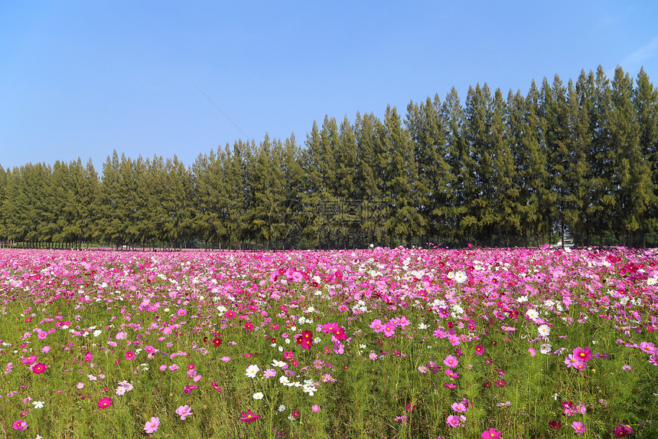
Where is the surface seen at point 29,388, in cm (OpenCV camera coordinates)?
(-344, 194, 385)

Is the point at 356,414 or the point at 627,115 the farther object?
the point at 627,115

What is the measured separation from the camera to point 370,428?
114 inches

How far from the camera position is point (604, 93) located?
3059cm

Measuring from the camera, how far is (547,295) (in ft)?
14.7

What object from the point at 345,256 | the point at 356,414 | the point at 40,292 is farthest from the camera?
the point at 345,256

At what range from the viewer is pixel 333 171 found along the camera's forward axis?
37.8 m

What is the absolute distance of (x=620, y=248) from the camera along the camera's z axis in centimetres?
1101

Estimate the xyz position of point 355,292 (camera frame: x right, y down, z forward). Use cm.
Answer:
(36, 98, 453)

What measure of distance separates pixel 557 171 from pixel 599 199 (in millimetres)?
4074

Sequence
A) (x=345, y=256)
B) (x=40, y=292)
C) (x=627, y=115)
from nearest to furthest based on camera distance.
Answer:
1. (x=40, y=292)
2. (x=345, y=256)
3. (x=627, y=115)

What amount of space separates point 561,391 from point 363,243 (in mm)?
32748

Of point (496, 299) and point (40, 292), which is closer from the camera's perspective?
point (496, 299)

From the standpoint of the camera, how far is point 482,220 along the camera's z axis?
31.6 m

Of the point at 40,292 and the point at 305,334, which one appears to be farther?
the point at 40,292

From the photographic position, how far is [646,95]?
96.9ft

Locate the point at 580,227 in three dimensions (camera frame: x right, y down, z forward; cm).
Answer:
(2292, 70, 3053)

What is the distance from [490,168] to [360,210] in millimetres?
13091

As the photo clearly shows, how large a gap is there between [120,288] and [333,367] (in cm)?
537

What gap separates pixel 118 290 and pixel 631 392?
7592 millimetres

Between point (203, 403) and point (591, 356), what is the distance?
3.59 m

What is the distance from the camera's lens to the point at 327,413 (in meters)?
3.09

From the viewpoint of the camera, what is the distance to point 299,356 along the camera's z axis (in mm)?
3807
